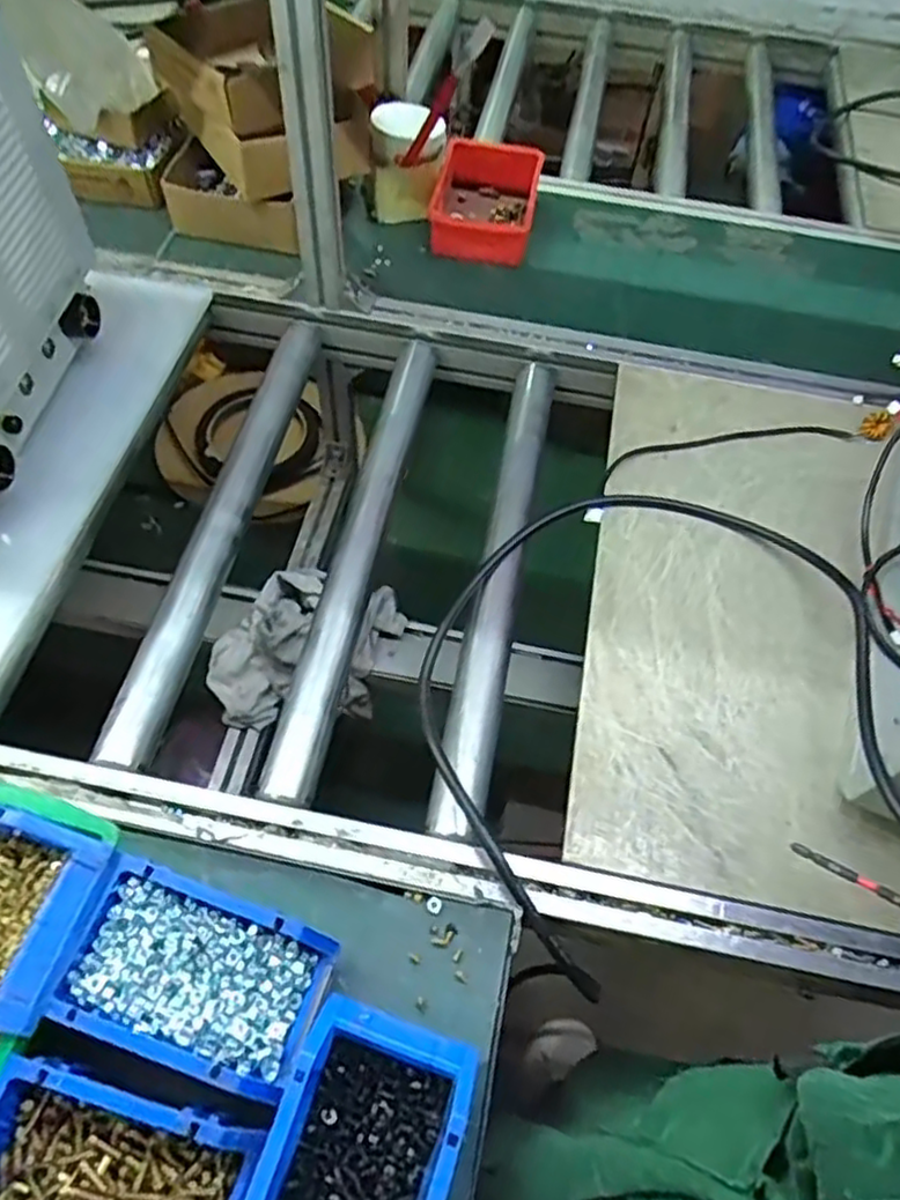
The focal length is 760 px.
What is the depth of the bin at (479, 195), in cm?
103.8
